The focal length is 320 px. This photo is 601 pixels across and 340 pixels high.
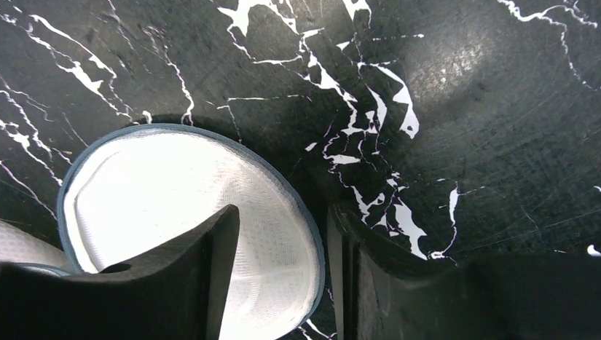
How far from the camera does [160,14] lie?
0.439 feet

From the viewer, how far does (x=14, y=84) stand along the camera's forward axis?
163 millimetres

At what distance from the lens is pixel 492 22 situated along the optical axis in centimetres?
11.3

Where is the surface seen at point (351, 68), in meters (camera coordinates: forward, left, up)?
(0.129, -0.021, 0.041)

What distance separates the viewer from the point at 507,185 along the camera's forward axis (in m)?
0.138

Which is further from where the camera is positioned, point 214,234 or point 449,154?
point 449,154

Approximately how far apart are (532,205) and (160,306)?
154mm

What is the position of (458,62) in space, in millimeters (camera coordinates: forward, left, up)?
(121, -61, 41)

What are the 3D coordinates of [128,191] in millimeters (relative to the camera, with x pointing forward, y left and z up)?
(168, 92, -11)

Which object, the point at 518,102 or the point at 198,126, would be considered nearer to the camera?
the point at 518,102

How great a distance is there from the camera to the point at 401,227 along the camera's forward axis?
0.517 feet

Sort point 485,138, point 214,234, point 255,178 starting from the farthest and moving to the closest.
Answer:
point 255,178
point 485,138
point 214,234

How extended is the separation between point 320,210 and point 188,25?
10.4 cm

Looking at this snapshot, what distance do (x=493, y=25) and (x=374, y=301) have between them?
0.107 meters

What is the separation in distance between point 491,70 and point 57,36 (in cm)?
19.0

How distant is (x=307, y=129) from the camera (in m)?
0.144

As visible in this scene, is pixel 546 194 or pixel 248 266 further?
pixel 248 266

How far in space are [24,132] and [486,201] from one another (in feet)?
0.802

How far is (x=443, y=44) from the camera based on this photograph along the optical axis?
120 millimetres

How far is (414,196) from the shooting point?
0.149 metres

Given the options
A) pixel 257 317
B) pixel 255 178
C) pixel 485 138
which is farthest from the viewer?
pixel 257 317

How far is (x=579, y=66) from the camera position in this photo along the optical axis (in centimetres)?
11.4

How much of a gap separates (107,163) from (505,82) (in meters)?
0.187
